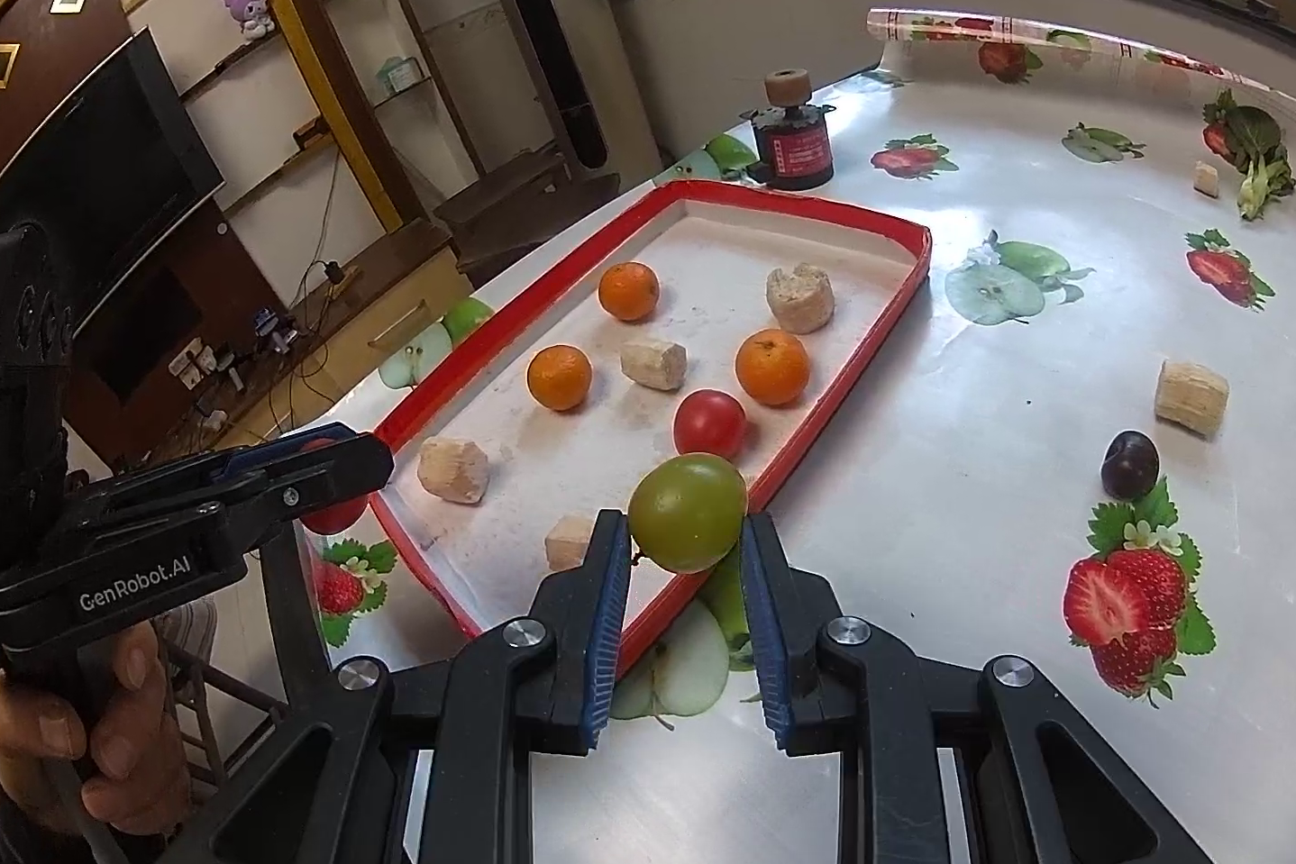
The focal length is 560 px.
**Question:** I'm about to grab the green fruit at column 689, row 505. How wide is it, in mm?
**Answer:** 27 mm.

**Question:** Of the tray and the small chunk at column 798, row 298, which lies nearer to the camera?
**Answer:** The small chunk.

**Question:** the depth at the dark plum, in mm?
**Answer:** 162 mm.

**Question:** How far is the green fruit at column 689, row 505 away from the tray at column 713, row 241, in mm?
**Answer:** 285 mm.

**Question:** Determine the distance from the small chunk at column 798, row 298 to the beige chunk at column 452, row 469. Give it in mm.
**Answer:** 190 mm.

